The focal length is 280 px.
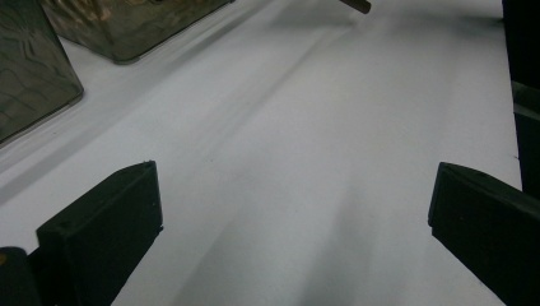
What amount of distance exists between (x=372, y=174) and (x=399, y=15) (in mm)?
224

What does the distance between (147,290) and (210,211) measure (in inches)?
1.64

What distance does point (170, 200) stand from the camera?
5.35 inches

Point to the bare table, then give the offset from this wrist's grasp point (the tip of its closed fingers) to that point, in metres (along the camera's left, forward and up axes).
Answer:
(306, 128), offset (-0.014, 0.063, 0.023)

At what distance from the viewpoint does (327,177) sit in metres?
0.155

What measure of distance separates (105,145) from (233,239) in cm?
8.9

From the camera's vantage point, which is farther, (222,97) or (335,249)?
(222,97)

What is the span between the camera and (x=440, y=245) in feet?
0.447

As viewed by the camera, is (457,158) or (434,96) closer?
(457,158)

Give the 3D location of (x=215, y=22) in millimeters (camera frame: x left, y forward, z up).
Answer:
(48, 245, 116)

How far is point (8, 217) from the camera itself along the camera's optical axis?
0.402 ft

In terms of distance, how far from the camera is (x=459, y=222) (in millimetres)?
71

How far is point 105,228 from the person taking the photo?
0.062 m

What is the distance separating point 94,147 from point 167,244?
0.072 m

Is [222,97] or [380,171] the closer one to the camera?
[380,171]

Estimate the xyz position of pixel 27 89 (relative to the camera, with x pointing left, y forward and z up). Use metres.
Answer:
(0.126, 0.142, 0.033)

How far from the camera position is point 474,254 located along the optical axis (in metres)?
0.068

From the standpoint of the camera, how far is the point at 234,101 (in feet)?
0.606
